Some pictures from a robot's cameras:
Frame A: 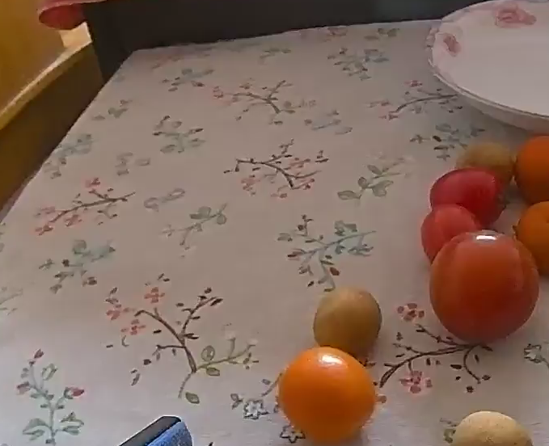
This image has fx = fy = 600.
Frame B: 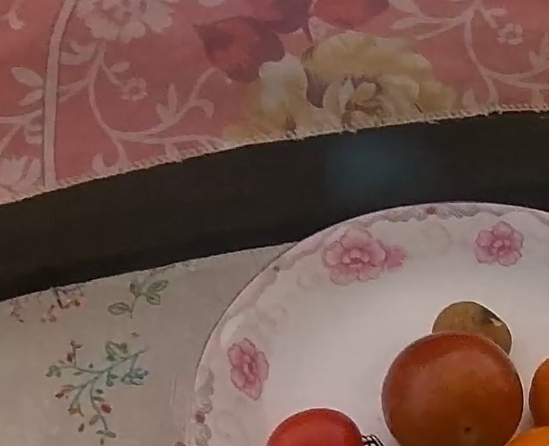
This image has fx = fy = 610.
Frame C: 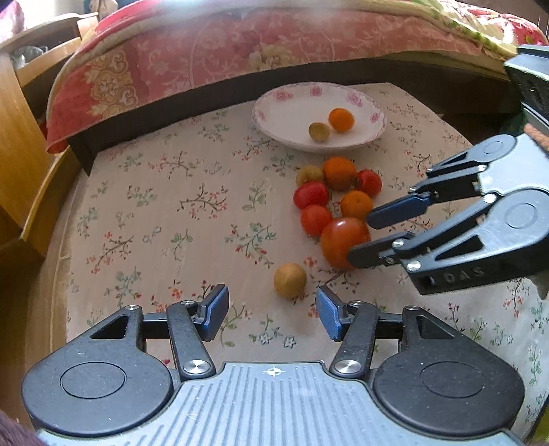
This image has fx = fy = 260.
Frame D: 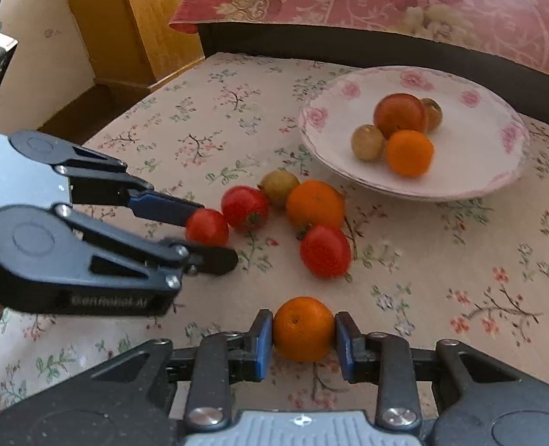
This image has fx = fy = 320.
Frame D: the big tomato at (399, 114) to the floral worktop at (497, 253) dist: 11.8 centimetres
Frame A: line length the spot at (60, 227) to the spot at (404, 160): 19.9 centimetres
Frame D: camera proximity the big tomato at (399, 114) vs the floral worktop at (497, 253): the floral worktop
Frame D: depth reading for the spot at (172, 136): 32.0 centimetres
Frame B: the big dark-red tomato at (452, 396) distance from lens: 15.7 centimetres
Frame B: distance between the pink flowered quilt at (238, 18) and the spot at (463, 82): 10.0 centimetres
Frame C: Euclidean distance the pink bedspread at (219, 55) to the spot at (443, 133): 37.3 centimetres
